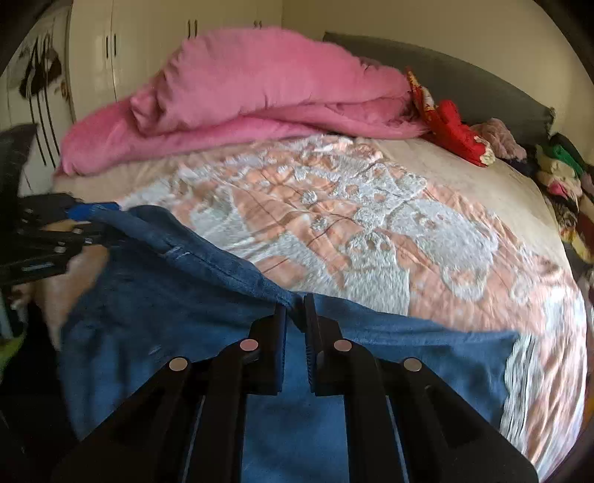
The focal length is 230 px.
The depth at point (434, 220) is 32 cm.
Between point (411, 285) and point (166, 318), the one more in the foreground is point (166, 318).
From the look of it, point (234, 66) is 31 cm from the camera.
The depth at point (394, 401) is 6 cm.
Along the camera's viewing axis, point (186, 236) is 14 cm out.
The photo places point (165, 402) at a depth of 5 cm.
